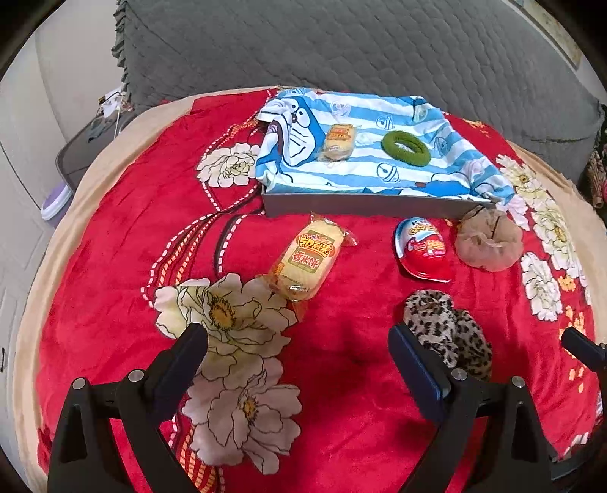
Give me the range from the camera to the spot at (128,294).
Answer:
That's 179 millimetres.
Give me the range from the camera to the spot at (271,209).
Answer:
That's 240 millimetres.
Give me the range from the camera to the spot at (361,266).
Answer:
That's 216 millimetres.
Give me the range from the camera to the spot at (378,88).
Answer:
That's 487 millimetres.
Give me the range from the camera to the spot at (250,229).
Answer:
That's 228 millimetres.
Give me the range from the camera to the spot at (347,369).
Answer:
That's 166 millimetres.
